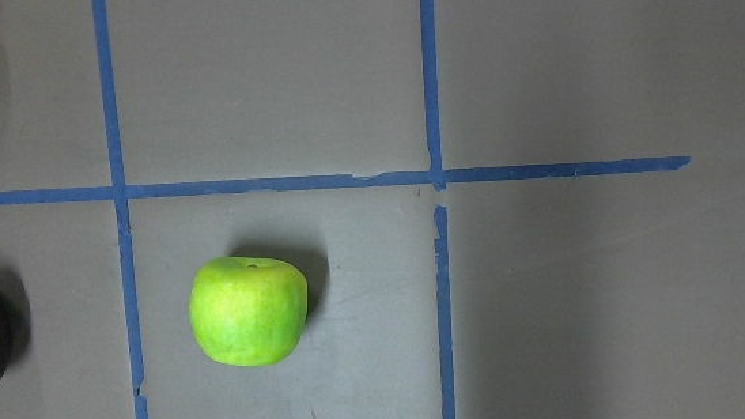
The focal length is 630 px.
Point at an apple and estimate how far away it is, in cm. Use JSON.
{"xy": [249, 302], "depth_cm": 40.6}
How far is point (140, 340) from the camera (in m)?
0.488
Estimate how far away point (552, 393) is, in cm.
48.3
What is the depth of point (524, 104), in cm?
45.8
